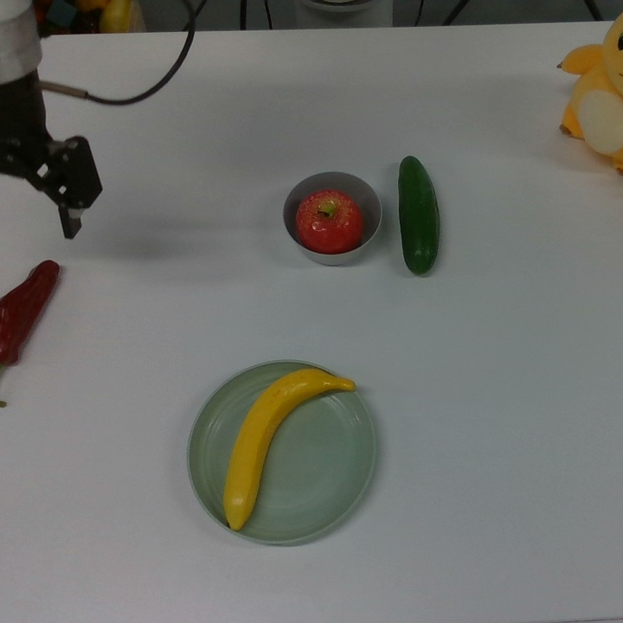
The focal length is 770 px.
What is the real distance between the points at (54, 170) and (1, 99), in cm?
9.5
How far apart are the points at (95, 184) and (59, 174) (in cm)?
3.2
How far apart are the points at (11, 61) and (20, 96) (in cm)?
3.6
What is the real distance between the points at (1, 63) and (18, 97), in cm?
3.9
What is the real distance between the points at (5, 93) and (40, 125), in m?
0.046
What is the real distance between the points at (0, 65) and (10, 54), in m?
0.011
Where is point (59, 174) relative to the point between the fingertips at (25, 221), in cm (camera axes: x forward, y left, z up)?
-4.2, -5.1, 3.7
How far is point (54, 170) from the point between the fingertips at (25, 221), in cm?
7.7
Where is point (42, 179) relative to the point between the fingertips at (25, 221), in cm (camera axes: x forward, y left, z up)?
-5.9, -4.4, 2.9
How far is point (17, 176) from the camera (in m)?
0.682
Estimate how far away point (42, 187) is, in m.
0.677
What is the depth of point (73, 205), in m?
0.700
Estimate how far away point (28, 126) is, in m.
0.636
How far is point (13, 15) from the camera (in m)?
0.573
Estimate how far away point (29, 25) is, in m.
0.587
